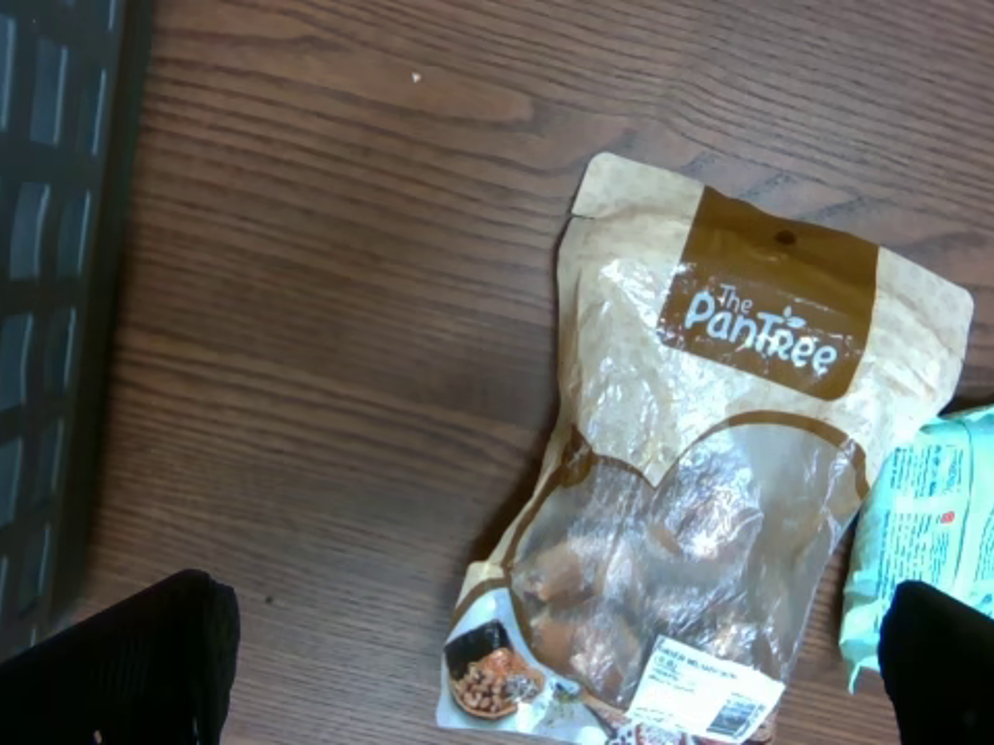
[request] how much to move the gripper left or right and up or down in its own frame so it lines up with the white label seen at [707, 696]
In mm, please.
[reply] right 59, down 144
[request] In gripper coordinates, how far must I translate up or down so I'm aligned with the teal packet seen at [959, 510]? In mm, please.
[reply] down 86
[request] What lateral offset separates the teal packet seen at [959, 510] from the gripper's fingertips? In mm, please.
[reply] right 156
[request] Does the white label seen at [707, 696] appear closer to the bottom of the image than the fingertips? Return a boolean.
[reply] True
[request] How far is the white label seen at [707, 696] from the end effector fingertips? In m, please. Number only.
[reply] 0.185
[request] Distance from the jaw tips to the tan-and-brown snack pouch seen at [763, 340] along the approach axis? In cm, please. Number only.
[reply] 14.3
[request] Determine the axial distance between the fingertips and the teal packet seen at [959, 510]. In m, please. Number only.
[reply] 0.135
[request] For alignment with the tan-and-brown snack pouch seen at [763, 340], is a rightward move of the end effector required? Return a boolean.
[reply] True
